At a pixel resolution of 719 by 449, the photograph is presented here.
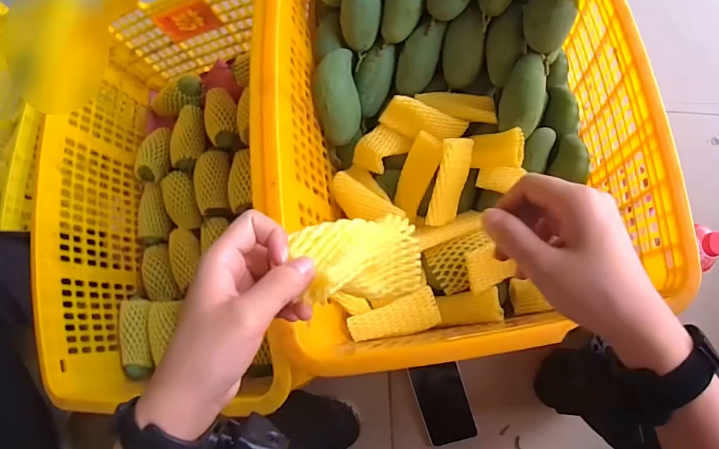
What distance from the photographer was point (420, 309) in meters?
0.557

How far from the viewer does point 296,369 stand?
422 mm

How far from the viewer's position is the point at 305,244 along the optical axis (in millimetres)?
261

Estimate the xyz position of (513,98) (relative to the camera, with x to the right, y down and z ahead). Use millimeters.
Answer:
(198, -168, 562)

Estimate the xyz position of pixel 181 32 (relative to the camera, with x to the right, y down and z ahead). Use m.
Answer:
(-0.327, -0.326, 0.708)

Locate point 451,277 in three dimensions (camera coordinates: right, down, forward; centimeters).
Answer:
(11.8, 6.8, 57.7)

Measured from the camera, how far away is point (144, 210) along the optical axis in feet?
2.523

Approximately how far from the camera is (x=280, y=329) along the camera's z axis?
41.7cm

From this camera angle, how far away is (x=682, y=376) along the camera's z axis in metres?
0.171

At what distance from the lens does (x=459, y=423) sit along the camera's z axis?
0.647m

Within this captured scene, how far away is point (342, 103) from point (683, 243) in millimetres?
456

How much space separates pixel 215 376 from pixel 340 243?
0.340ft

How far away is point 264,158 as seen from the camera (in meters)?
0.458

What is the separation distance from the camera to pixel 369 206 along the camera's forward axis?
596 mm
